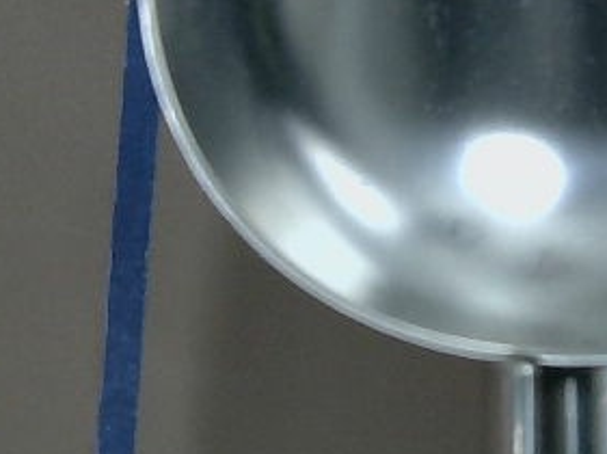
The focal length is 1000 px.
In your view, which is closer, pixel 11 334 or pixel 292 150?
pixel 292 150

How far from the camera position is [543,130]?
14.4 cm

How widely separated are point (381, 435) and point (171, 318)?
62 millimetres

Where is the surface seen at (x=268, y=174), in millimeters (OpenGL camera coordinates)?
(-5, 8, -146)

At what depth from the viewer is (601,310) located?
13.1 cm

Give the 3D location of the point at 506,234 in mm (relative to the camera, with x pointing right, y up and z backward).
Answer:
(29, -1, -139)

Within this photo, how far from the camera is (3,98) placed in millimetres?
269

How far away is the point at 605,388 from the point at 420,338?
0.03m

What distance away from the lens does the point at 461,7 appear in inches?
5.83

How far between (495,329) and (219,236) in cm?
14.0

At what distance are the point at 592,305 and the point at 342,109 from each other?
4.7cm

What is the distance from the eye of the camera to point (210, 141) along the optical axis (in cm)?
14.5

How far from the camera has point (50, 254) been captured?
269 millimetres

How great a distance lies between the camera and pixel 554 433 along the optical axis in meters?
0.12

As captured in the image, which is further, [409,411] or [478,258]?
[409,411]

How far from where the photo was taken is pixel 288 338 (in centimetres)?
26.3

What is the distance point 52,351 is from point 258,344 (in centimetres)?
5.2

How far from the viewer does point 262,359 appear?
26.4cm

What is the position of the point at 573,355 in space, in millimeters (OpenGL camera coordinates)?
(35, -17, -126)

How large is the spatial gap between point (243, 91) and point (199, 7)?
1.4cm

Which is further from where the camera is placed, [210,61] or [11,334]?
[11,334]
